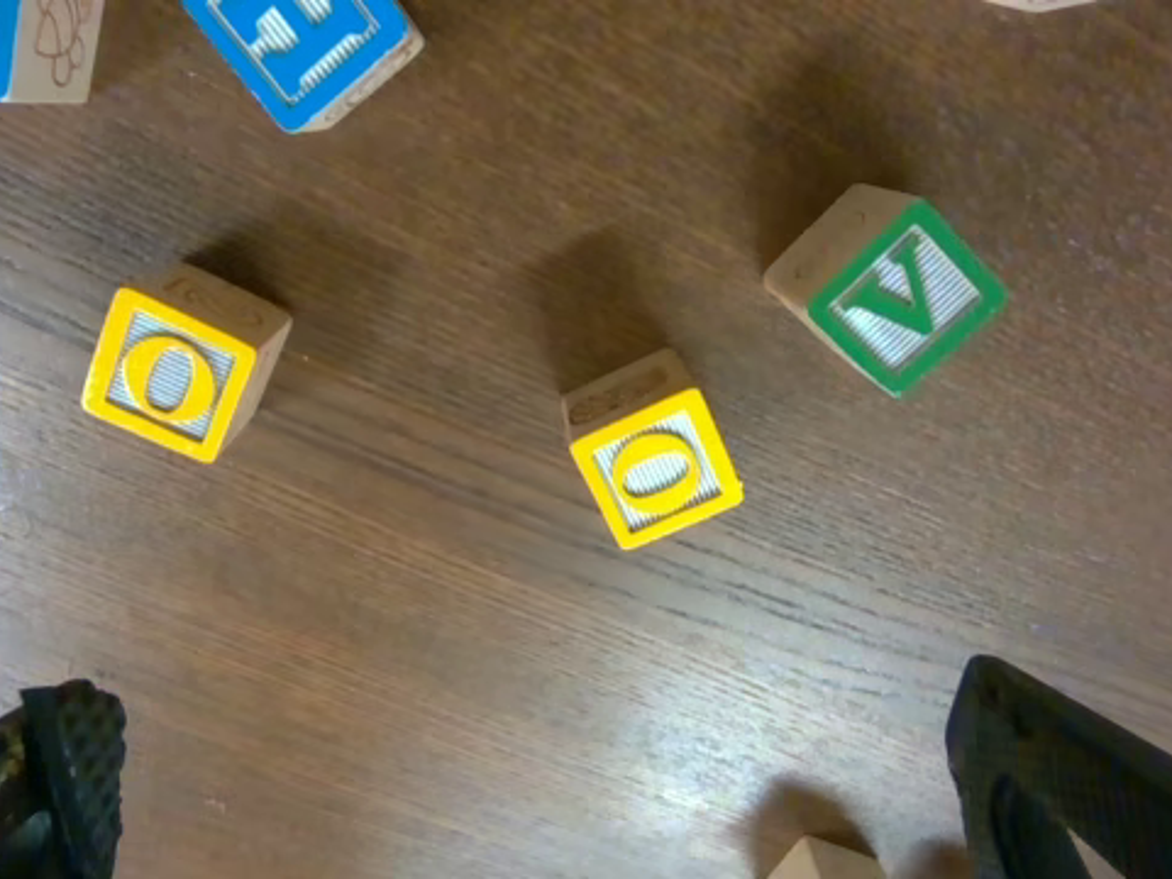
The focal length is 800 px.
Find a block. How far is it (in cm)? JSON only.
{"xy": [882, 279], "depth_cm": 15.6}
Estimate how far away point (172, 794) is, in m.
0.25
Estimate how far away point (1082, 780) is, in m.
0.07
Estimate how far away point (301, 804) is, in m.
0.25
